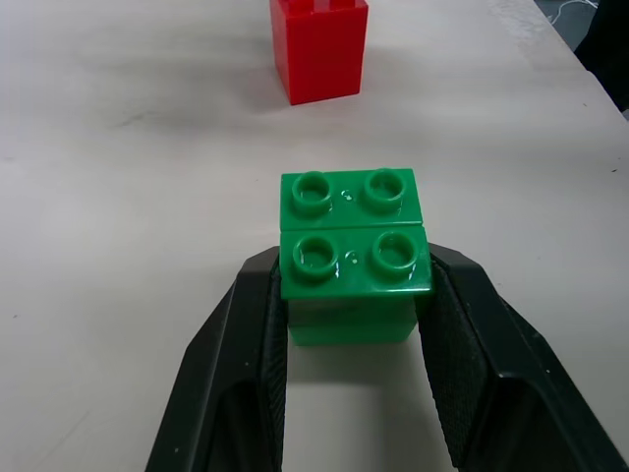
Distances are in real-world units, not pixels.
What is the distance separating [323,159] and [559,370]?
0.339 feet

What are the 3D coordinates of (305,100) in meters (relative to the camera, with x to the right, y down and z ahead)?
(-0.004, -0.056, 0.159)

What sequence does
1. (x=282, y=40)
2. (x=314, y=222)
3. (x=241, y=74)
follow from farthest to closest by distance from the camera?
1. (x=241, y=74)
2. (x=282, y=40)
3. (x=314, y=222)

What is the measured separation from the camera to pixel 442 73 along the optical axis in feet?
0.565

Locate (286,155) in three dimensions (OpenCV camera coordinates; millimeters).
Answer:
(-11, -31, 145)

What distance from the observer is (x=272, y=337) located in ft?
0.219

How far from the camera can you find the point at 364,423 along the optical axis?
0.297ft

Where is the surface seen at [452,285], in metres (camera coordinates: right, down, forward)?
(0.027, 0.009, 0.075)

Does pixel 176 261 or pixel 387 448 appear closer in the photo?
pixel 387 448

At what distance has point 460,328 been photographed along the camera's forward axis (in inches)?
2.64

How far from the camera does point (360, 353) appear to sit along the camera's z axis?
0.097 m

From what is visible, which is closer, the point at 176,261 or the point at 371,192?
the point at 371,192

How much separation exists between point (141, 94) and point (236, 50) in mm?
49

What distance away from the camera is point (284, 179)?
91 millimetres

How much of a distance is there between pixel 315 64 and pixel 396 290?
10.2cm

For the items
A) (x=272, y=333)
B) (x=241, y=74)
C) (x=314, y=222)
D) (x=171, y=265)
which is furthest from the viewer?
(x=241, y=74)

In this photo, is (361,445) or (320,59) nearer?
(361,445)

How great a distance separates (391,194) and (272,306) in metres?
0.039

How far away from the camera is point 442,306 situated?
3.05 inches

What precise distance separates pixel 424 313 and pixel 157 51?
0.170 meters

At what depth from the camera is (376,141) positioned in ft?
0.489

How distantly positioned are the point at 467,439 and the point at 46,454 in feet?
0.313

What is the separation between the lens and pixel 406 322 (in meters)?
0.093
